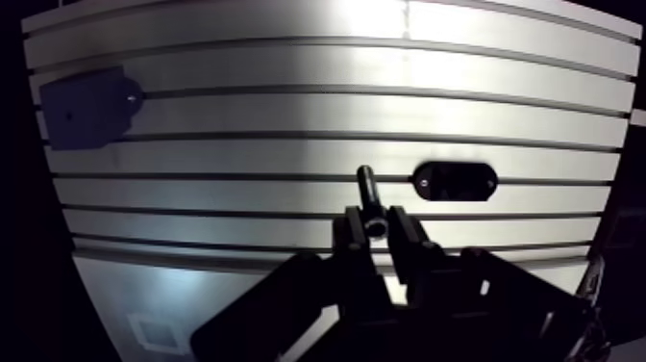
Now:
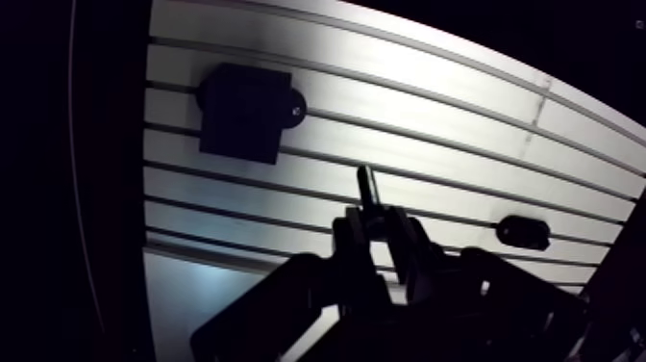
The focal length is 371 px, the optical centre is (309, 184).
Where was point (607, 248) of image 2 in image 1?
[606, 189]
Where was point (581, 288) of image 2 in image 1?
[587, 248]
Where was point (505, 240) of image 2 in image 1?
[426, 194]
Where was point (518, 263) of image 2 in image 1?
[471, 224]
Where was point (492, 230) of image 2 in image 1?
[408, 186]
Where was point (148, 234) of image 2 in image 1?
[75, 240]
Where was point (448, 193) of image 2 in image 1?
[324, 148]
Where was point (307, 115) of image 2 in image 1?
[146, 99]
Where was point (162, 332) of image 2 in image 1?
[118, 337]
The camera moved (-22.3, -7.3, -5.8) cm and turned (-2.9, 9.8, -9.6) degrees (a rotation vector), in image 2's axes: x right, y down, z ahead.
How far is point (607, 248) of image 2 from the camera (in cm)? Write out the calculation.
In image 1: (606, 189)
Lens distortion: too large to triangulate
Estimated depth ≈ 52.2 cm
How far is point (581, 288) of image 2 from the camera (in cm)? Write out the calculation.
In image 1: (587, 248)
Lens distortion: too large to triangulate
Estimated depth ≈ 57.2 cm
